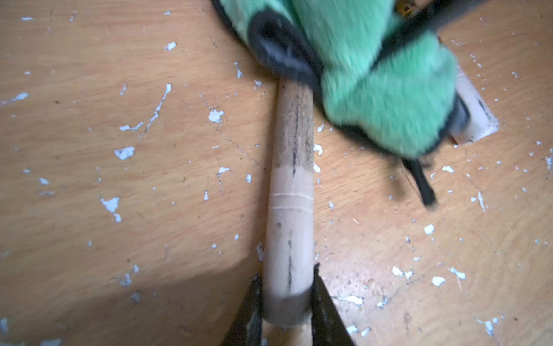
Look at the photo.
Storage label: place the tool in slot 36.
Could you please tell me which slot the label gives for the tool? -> Slot 36
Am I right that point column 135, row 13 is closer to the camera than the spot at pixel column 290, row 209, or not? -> nope
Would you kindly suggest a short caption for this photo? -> Close-up view of a worn work surface
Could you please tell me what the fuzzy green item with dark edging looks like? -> A cloth or rag
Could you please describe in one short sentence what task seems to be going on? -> The gripper seems to be grasping or placing a wooden-handled tool.
